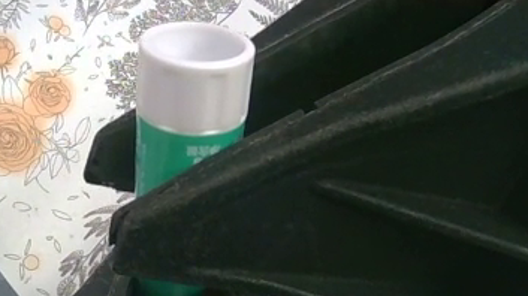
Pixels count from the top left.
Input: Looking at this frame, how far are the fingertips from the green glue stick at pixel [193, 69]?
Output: 7.0 centimetres.
